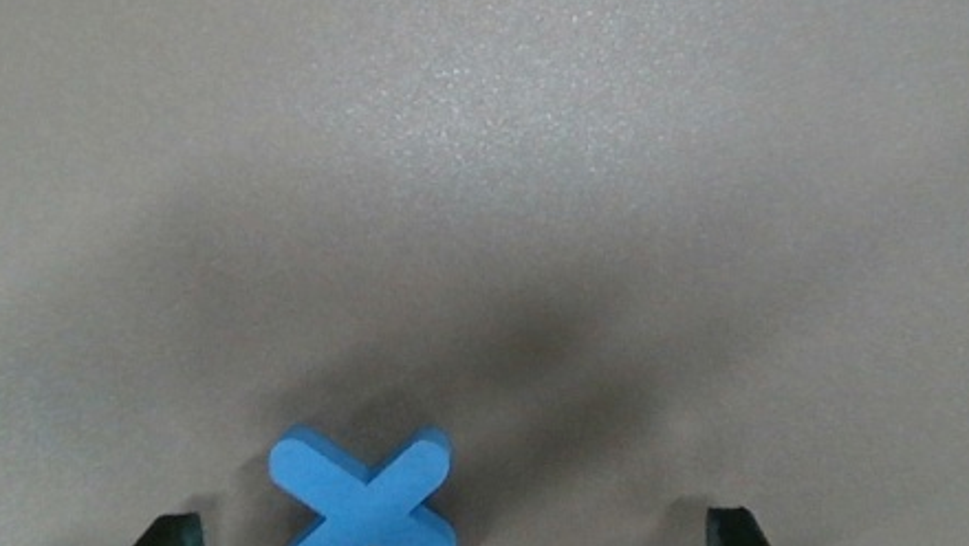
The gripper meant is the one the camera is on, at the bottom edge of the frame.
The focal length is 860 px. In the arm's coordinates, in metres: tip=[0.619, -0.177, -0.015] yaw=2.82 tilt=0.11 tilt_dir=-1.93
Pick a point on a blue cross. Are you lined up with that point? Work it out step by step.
Blue cross: at (368, 507)
Where the gripper would land: (457, 525)
Gap right in the image: about -0.015 m
Gap up in the image: about 0.010 m
Image right, in the arm's axes = (cos(yaw), sin(yaw)) = (cos(2.82), sin(2.82)) = (-0.949, 0.316)
Image up, in the arm's axes = (-sin(yaw), cos(yaw)) = (-0.316, -0.949)
Move = gap right * image right + gap up * image up = -0.015 * (-0.949, 0.316) + 0.010 * (-0.316, -0.949) = (0.011, -0.014) m
Goal = tip + move = (0.619, -0.177) + (0.011, -0.014) = (0.630, -0.191) m
Distance to move = sqrt(0.011^2 + (-0.014)^2) = 0.018 m
Lined up (within 0.02 m)? 0.018 < 0.02, so yes
